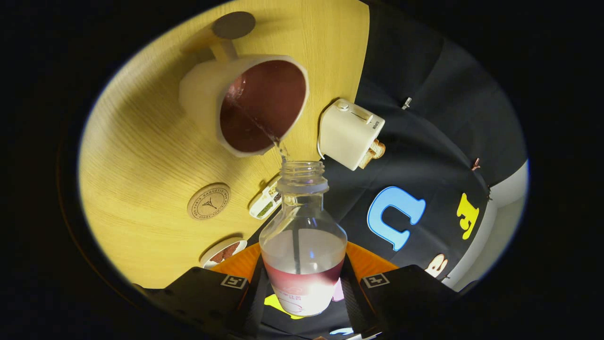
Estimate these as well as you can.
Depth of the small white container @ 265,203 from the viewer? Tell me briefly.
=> Approximately 39.9 cm.
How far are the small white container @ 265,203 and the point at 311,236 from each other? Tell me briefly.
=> About 33.2 cm.
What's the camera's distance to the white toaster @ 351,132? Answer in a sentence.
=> I'd say 36.9 cm.
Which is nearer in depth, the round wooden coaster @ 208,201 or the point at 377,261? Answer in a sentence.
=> That's the point at 377,261.
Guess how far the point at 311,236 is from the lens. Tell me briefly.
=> Roughly 8.9 cm from the viewpoint.
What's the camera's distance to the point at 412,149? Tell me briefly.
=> Looks like 74.2 cm.
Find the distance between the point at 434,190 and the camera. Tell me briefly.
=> Maybe 64.4 cm.
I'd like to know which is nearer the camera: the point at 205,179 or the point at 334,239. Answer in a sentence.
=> The point at 334,239 is closest.
